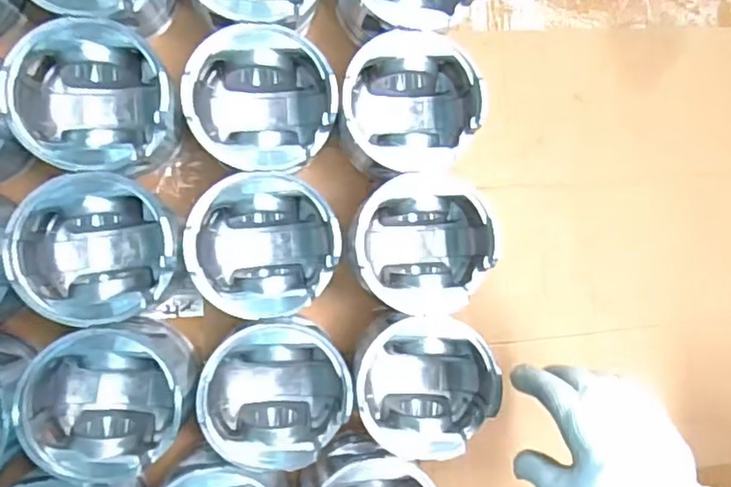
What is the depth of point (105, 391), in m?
0.437
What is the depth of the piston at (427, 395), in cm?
52.3
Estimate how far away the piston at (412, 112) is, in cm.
52.2
